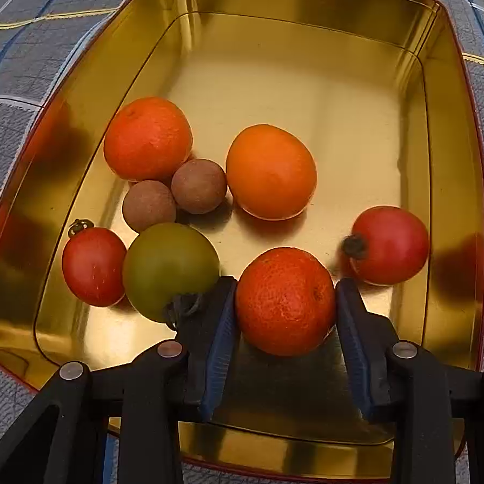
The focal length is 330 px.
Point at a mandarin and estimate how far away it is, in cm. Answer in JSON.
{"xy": [285, 300], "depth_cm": 9.8}
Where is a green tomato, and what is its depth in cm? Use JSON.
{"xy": [170, 272], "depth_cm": 10.3}
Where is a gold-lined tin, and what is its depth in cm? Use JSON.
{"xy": [446, 61], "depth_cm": 15.5}
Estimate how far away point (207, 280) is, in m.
0.110
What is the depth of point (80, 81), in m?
0.125
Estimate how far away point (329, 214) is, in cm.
15.1
